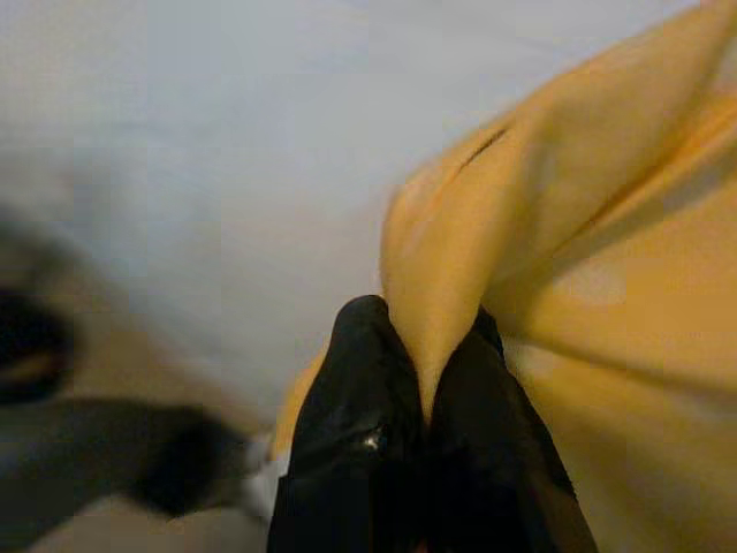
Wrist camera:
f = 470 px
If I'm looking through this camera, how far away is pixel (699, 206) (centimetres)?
8.0

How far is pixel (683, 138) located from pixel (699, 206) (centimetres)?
1.2

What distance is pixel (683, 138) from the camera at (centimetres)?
7.7

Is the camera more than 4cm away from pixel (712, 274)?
Yes.

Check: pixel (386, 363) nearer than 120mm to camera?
Yes.

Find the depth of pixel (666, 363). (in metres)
0.083

